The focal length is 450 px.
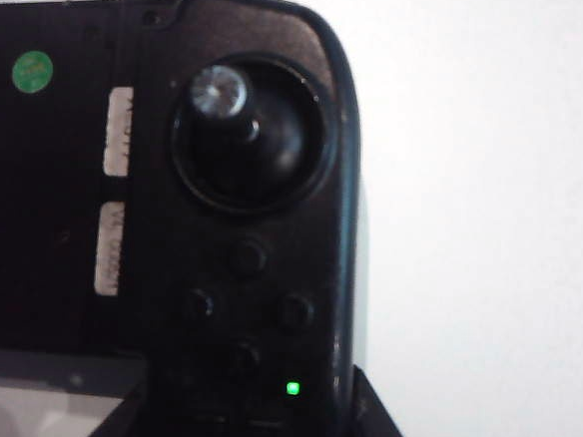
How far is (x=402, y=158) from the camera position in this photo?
0.396 feet

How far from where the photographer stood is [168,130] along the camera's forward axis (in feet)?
0.283

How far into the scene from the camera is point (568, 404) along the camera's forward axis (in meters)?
0.117

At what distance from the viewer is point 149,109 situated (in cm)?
8.8

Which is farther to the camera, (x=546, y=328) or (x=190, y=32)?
(x=546, y=328)

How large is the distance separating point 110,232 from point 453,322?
88 mm

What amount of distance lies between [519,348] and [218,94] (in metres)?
0.102

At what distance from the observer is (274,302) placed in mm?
82

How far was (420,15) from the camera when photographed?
0.119 meters

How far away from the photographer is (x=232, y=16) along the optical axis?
0.285 feet

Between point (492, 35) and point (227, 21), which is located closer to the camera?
point (227, 21)

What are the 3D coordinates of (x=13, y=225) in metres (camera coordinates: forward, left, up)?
(0.101, 0.061, -0.002)

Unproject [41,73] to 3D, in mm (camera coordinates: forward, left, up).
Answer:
(103, 56, 33)

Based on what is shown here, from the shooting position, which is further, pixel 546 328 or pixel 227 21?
pixel 546 328

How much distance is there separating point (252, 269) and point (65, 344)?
4.8cm

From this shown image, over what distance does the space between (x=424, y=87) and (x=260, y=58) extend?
0.055m

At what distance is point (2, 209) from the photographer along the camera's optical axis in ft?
0.333

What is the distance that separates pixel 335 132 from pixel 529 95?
65 millimetres

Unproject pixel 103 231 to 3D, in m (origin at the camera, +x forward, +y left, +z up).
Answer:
(0.098, 0.040, -0.003)

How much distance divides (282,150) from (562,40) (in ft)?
0.279

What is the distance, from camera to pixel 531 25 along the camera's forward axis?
0.378ft
